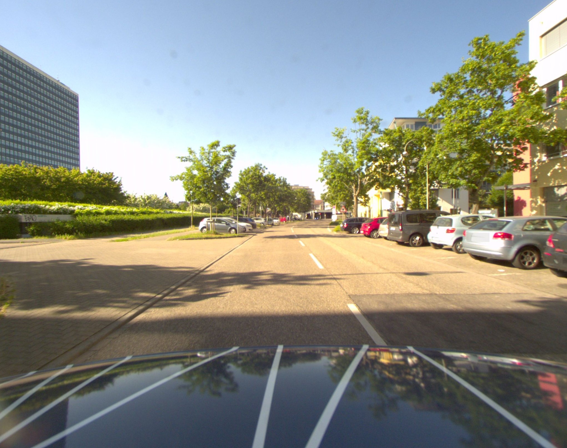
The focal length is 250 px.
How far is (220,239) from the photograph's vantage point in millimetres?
17946

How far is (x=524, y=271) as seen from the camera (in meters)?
6.80

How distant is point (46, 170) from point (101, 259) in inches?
1233

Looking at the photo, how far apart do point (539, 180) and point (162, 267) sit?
23520mm

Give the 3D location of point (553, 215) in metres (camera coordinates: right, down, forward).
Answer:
(17.70, -0.54, 16.75)

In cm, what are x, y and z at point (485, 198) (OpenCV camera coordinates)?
(3678, -466, 4634)

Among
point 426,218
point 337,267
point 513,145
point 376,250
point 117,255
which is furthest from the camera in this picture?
point 513,145

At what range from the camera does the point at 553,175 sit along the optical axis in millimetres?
16376

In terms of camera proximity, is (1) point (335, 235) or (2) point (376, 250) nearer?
(2) point (376, 250)

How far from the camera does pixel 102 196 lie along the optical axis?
34968 mm

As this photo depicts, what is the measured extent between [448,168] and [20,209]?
30.4 meters

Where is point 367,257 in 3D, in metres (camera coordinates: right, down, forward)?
(3.62, 1.45, 10.95)

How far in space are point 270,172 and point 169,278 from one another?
47.4 metres

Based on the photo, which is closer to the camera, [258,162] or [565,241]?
[565,241]

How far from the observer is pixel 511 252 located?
6.83 meters

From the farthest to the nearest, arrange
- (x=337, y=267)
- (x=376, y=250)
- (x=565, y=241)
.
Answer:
1. (x=376, y=250)
2. (x=337, y=267)
3. (x=565, y=241)

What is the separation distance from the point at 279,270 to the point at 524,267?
682 cm

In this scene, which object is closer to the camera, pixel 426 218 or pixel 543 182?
pixel 426 218

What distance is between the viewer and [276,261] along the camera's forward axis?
377 inches

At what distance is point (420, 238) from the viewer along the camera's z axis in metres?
12.3

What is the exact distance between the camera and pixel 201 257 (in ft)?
35.5

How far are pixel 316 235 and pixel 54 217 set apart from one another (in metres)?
21.7

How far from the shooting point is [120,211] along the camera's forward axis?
27.3m
